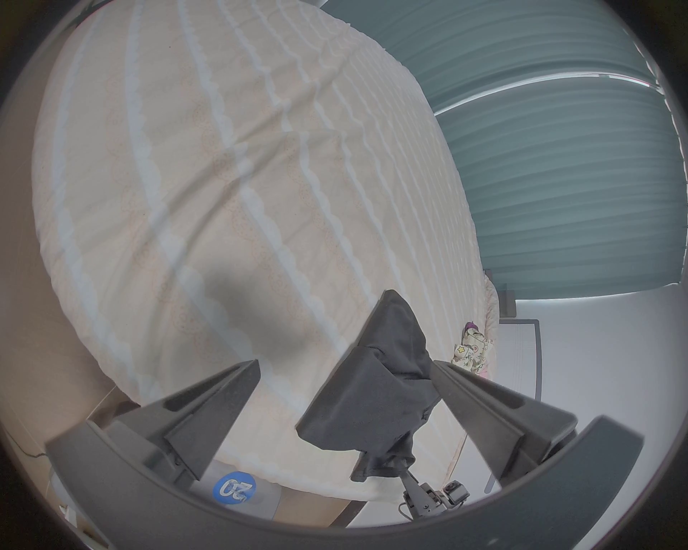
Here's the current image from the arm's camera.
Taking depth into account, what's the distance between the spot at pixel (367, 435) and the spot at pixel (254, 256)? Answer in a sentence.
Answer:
I get 25.7 centimetres.
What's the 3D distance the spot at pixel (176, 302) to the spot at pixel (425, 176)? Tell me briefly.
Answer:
Around 58.0 centimetres.
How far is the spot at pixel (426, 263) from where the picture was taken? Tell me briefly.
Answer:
About 38.5 centimetres.
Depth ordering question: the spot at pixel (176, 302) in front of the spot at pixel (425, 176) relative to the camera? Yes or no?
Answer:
Yes.
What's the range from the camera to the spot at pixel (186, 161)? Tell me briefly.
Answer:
Depth: 10.2 centimetres.
